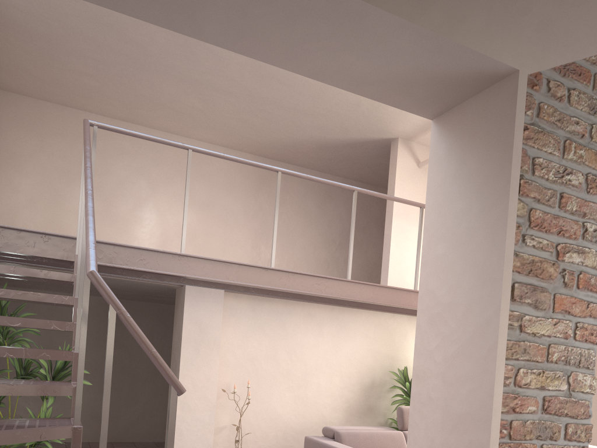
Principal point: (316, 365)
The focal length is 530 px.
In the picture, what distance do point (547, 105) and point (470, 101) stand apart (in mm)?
235

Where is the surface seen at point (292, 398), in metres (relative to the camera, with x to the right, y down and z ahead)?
(-0.28, 0.38, 6.07)

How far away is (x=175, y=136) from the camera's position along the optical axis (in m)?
7.12

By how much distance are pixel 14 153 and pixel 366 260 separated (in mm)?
5021

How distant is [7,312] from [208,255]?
9.99 feet

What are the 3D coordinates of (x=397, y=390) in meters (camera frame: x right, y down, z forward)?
(1.03, 0.32, 6.72)

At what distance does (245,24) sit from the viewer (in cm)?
138

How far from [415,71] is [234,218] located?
20.6 feet

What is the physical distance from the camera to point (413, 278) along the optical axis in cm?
688

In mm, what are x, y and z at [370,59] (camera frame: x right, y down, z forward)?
(154, -868, 1500)

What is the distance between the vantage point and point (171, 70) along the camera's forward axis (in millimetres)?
5496

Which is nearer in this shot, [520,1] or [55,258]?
[520,1]

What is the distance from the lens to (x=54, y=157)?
21.3ft

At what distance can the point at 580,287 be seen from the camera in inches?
65.2

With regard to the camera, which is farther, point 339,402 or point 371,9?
point 339,402

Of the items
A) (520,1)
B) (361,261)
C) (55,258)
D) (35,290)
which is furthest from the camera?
(361,261)

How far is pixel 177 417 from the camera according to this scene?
17.4 ft

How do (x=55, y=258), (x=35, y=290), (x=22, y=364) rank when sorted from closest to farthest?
(x=55, y=258)
(x=22, y=364)
(x=35, y=290)

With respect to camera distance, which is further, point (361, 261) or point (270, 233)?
point (361, 261)

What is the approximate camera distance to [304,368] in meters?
6.12

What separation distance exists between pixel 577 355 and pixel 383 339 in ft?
16.2

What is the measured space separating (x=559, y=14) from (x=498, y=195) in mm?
572

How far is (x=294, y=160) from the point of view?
7.71m
